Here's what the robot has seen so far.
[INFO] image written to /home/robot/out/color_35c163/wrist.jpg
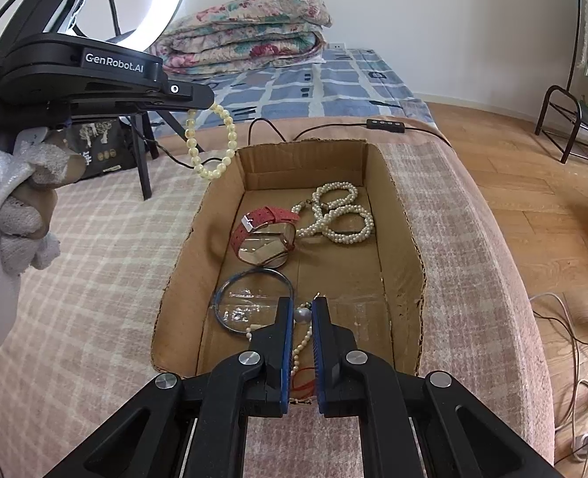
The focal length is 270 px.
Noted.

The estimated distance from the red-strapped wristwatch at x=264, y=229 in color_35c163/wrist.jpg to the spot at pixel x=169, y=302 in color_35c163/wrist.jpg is 103 millimeters.
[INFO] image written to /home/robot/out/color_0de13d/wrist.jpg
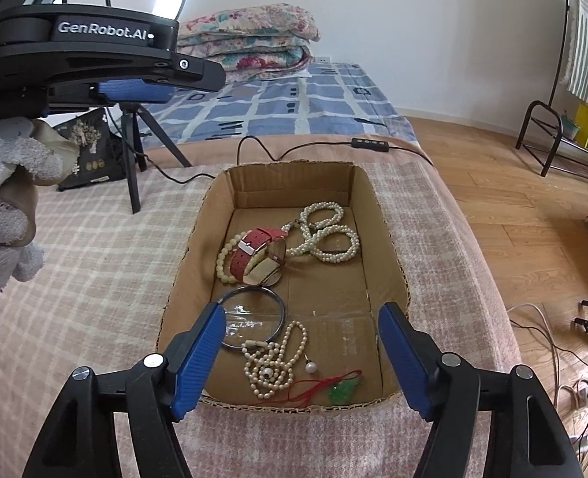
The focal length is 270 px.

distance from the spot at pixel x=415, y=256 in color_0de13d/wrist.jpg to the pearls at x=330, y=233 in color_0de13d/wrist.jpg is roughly 100 millimeters
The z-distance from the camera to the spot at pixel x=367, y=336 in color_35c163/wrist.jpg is 194 millimeters.
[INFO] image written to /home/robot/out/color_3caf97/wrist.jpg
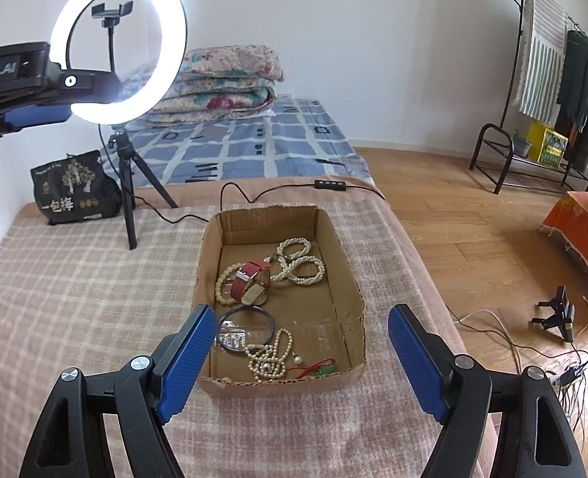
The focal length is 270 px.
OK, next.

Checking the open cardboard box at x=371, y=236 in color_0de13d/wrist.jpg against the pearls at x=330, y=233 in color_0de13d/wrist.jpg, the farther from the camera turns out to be the pearls.
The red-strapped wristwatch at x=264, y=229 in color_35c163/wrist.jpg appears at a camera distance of 237 millimeters.
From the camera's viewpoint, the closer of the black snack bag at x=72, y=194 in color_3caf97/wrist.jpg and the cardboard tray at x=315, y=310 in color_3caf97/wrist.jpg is the cardboard tray.
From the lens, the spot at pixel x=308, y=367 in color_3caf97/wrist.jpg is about 266 millimeters away.
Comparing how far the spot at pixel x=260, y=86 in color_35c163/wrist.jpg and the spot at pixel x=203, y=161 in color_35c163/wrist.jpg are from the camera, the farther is the spot at pixel x=260, y=86 in color_35c163/wrist.jpg.
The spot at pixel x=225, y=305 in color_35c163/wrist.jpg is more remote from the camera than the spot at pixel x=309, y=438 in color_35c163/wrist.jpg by 76 millimeters.
